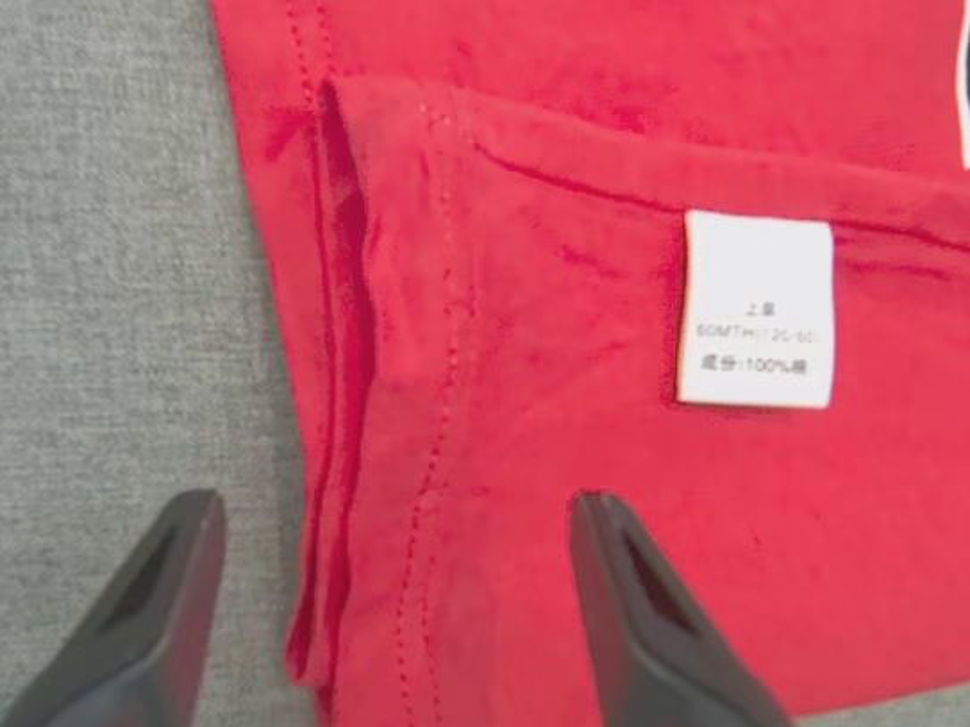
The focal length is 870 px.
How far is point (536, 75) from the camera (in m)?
0.146
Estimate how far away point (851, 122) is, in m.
0.161
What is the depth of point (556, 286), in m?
0.138
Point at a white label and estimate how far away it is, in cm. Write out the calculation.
Pixel: (756, 315)
Opposite edges: (753, 404), (762, 218)
Apparent size = sqrt((762 - 753)^2 + (404 - 218)^2) = 186 px
True size ≈ 3.2 cm
Depth = focal length * true size / apparent size = 870 * 3.2 / 186 = 15.0 cm
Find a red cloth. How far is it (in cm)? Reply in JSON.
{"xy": [565, 47], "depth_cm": 14.8}
